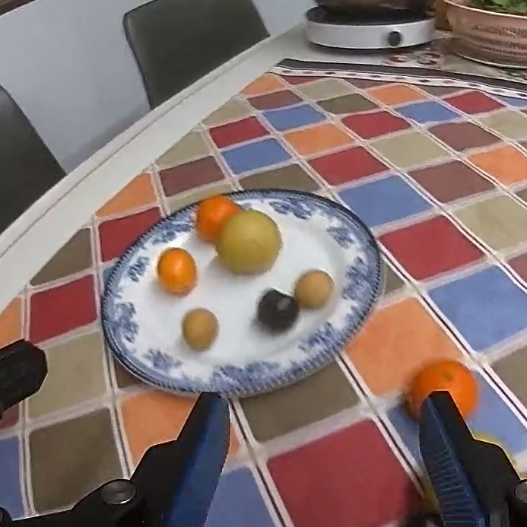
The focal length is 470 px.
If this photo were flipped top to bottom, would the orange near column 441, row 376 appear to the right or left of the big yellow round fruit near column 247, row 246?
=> right
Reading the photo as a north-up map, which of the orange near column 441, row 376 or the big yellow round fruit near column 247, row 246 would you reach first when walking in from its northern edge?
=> the big yellow round fruit
